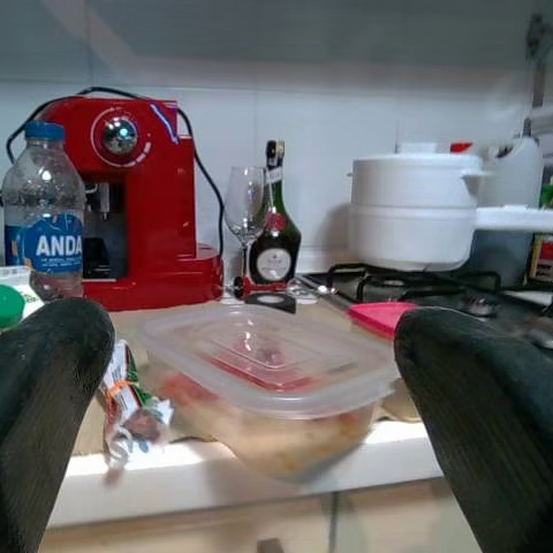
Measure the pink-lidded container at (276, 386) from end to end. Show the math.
Real span ≈ 18.3 cm
Opposite edges: (148, 322), (367, 431)
Span in the image = sqrt((367 - 148)^2 + (431 - 322)^2) = 245 px
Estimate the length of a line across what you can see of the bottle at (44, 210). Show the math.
Real span ≈ 5.9 cm
Opposite edges: (4, 210), (83, 210)
Span in the image = 83 - 4 = 79 px
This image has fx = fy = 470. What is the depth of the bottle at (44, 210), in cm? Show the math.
Distance = focal length * real span / span in the image = 470 * 5.9 / 79 = 35.1 cm
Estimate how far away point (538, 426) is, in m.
0.061
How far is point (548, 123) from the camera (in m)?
0.891
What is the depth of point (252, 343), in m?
0.373
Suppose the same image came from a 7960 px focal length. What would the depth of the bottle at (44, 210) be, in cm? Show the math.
Distance = focal length * real span / span in the image = 7960 * 5.9 / 79 = 594.5 cm
